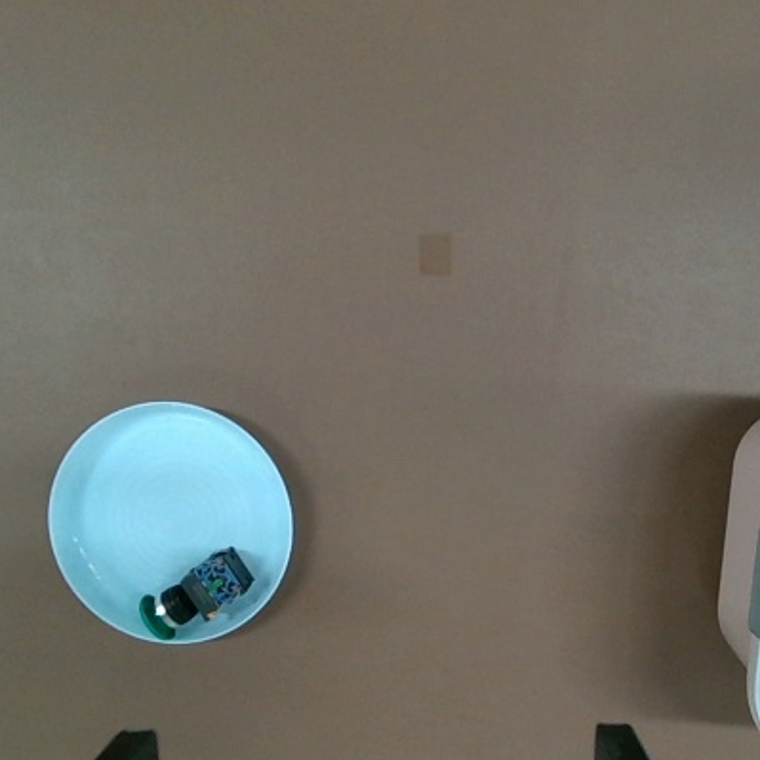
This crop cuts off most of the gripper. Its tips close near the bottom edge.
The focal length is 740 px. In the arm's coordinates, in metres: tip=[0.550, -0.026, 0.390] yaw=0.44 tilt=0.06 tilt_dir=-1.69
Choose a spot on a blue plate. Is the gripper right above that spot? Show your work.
Blue plate: at (162, 484)
Spot straight below the gripper: (431, 473)
Offset right in the picture ≈ -0.205 m
Offset up in the picture ≈ -0.005 m
Picture right, in the arm's axes = (cos(yaw), sin(yaw)) = (cos(0.44), sin(0.44)) = (0.905, 0.426)
Picture up, in the arm's axes = (-sin(yaw), cos(yaw)) = (-0.426, 0.905)
Move = offset right × picture right + offset up × picture up = -0.205 × (0.905, 0.426) + (-0.005) × (-0.426, 0.905) = (-0.183, -0.092) m
Goal = tip + move = (0.550, -0.026) + (-0.183, -0.092) = (0.367, -0.118) m
Length of the move = √((-0.183)² + (-0.092)²) = 0.205 m
Lined up (within 0.02 m)? 0.205 ≥ 0.02, so no
